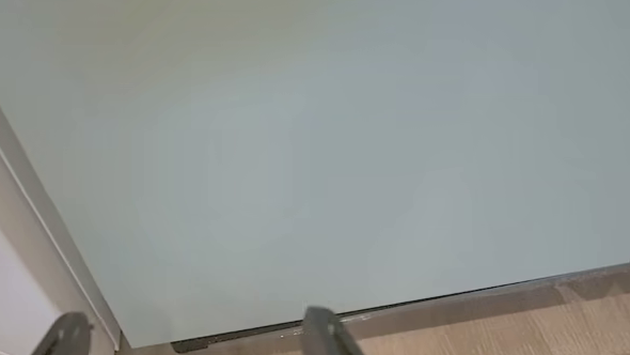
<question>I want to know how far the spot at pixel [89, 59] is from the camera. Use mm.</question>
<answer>I'd estimate 232 millimetres.</answer>
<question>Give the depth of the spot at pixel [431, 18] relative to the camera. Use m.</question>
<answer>Looks like 0.272 metres.</answer>
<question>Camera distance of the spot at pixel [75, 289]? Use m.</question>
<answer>0.362 metres from the camera.</answer>
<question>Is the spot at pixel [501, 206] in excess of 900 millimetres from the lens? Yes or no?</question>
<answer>no</answer>
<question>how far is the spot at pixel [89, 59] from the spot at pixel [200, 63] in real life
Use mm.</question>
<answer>I get 52 millimetres.</answer>
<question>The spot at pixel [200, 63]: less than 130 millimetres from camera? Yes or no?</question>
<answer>no</answer>
